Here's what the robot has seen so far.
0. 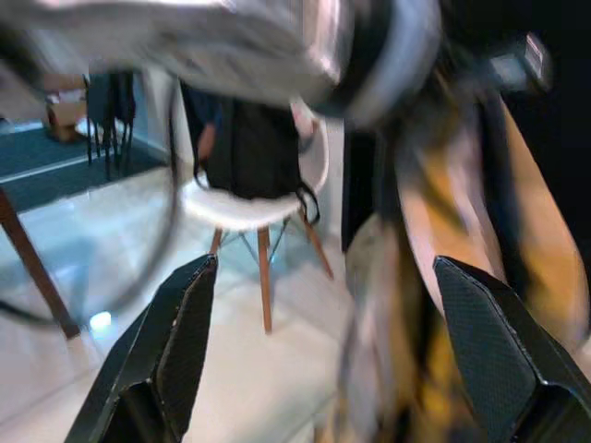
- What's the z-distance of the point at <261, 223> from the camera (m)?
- The camera is 1.004 m from the point at <261, 223>.
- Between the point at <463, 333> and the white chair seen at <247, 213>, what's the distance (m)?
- About 0.957 m apart.
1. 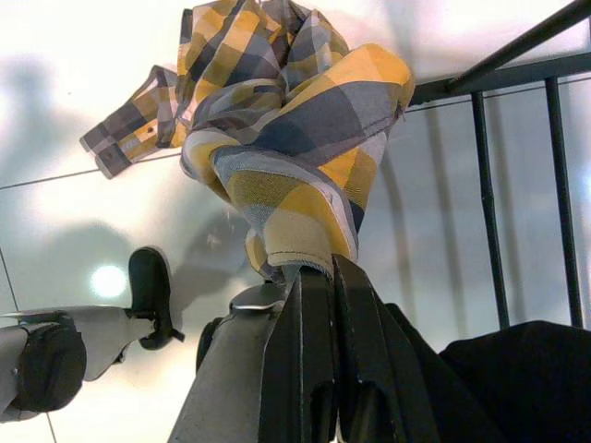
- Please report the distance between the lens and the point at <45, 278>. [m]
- Close to 0.693 m.
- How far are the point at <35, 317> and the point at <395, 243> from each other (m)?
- My estimate is 0.558 m.
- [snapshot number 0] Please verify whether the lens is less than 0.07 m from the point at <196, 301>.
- Nope
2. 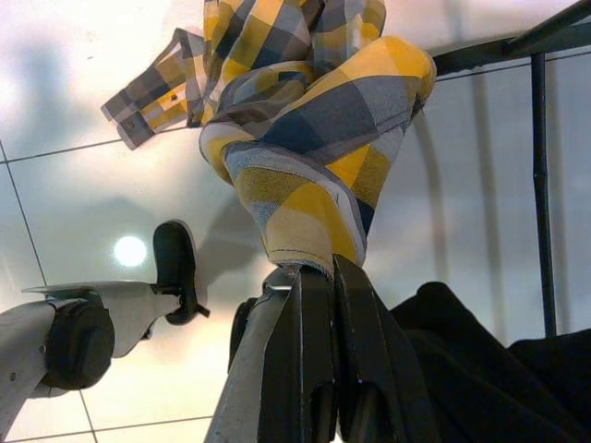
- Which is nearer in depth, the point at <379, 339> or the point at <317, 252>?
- The point at <379, 339> is nearer the lens.
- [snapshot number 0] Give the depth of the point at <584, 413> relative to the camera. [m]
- That's 0.066 m.
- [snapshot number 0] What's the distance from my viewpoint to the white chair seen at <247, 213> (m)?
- Approximately 1.036 m.
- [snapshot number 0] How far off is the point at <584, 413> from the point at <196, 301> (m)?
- Somewhere around 0.081 m.
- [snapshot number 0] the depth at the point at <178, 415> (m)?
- Close to 0.077 m.
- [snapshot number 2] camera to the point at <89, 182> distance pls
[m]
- It's 0.661 m away.
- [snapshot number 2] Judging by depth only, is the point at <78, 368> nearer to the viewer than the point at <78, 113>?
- Yep
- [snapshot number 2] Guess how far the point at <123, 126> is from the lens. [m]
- Its depth is about 0.617 m.
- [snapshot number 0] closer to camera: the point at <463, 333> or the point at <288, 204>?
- The nearer one is the point at <463, 333>.
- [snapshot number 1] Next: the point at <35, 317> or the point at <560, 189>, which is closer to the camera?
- Looks like the point at <35, 317>.
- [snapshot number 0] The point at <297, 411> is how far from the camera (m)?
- Somewhere near 0.965 m.
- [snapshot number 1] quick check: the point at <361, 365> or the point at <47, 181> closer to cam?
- The point at <361, 365> is nearer the lens.
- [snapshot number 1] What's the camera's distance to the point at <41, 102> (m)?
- 0.655 m from the camera.
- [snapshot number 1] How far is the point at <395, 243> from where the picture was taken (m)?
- 0.696 m or so.
